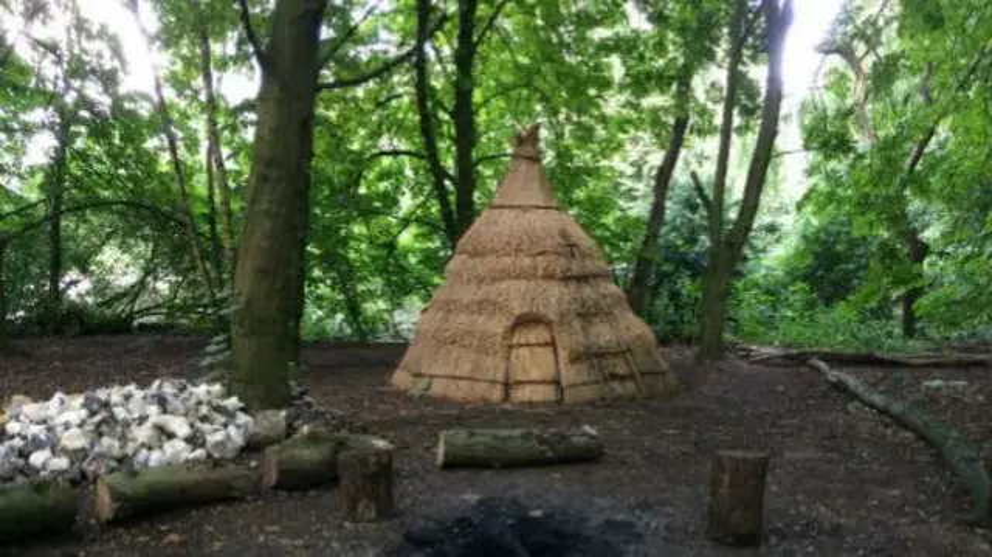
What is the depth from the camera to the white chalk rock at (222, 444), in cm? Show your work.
Edges: (206, 442), (243, 442)
True span parallel to the image plane ≈ 27.2 cm
Span in pixels = 243 - 206 = 37 px
Focal length ≈ 870 px
Distance = focal length · true span / span in pixels = 870 · 27.2 / 37 = 639.6 cm
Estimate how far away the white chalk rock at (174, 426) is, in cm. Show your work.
Edges: (153, 418), (190, 436)
True span parallel to the image plane ≈ 29.8 cm
Span in pixels = √((190 - 153)² + (436 - 418)²) = 41 px
Distance = focal length · true span / span in pixels = 870 · 29.8 / 41 = 632.3 cm
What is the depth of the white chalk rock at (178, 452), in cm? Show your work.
Edges: (162, 449), (191, 449)
True span parallel to the image plane ≈ 20.4 cm
Span in pixels = 191 - 162 = 29 px
Distance = focal length · true span / span in pixels = 870 · 20.4 / 29 = 612.0 cm
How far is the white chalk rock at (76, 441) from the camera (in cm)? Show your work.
Edges: (59, 440), (90, 440)
True span parallel to the image plane ≈ 21.1 cm
Span in pixels = 90 - 59 = 31 px
Distance = focal length · true span / span in pixels = 870 · 21.1 / 31 = 592.2 cm
